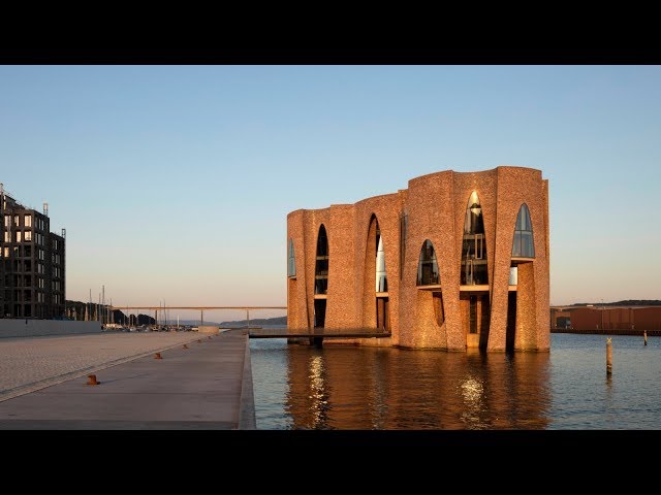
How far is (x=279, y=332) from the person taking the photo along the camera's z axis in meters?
74.6

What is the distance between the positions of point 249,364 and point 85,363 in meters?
7.42

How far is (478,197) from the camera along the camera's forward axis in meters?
62.5

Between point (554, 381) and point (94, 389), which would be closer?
point (94, 389)

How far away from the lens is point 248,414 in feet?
44.3

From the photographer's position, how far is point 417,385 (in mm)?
36094

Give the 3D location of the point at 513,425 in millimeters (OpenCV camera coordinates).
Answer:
(6051, 5880, 23391)

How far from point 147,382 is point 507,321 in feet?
164

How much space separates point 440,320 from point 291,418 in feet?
153

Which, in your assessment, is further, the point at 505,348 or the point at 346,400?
the point at 505,348

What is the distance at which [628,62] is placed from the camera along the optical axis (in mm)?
6426

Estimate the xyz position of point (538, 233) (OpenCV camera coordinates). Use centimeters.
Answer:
(1805, -121, 6147)

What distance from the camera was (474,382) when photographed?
37.8 meters

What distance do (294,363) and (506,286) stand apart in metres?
19.5

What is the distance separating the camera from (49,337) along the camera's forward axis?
7425 centimetres

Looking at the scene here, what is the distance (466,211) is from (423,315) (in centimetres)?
1097

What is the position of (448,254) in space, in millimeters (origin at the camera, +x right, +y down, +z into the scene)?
(10409, 591, 62375)

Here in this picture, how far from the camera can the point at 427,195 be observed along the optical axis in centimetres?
6438

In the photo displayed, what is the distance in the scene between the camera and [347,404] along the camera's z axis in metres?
28.3

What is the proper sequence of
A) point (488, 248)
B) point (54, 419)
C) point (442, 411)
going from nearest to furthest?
point (54, 419) < point (442, 411) < point (488, 248)

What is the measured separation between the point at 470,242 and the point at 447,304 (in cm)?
583

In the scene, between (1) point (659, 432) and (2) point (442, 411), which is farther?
(2) point (442, 411)

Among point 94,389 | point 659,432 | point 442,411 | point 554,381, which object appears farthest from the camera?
point 554,381
